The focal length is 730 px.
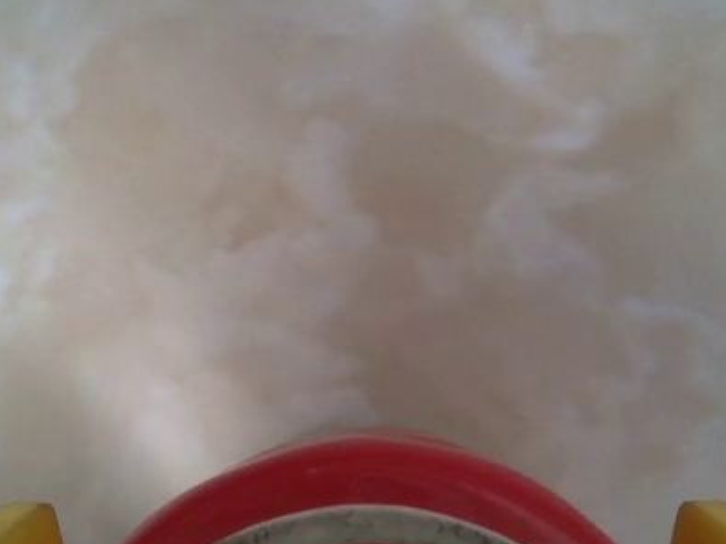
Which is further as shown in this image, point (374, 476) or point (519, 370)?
point (519, 370)

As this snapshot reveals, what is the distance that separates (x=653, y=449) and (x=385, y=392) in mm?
61

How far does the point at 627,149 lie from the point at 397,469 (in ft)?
0.420

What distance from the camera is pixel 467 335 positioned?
168mm

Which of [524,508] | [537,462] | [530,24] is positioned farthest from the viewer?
[530,24]

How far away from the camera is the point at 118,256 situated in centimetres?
17.6

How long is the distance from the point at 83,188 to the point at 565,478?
0.441 feet

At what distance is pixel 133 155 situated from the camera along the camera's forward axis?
0.597 ft

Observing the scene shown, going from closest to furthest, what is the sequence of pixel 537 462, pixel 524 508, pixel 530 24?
pixel 524 508 → pixel 537 462 → pixel 530 24

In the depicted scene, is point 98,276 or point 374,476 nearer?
point 374,476

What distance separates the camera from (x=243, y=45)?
0.618 feet

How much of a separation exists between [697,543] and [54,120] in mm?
171

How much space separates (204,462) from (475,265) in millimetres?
77

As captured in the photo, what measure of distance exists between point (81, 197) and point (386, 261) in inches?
3.07

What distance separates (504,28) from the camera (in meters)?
0.187

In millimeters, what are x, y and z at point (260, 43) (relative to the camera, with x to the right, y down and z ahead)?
(-27, -60, 188)

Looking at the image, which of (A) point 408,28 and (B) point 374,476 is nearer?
(B) point 374,476

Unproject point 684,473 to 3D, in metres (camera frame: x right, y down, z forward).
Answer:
(0.071, 0.044, 0.160)

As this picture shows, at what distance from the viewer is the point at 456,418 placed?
0.538ft

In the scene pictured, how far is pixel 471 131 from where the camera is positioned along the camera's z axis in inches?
7.10

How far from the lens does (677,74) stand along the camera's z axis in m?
0.182

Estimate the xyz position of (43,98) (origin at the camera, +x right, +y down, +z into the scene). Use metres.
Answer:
(-0.083, -0.045, 0.187)

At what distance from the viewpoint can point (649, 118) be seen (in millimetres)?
180
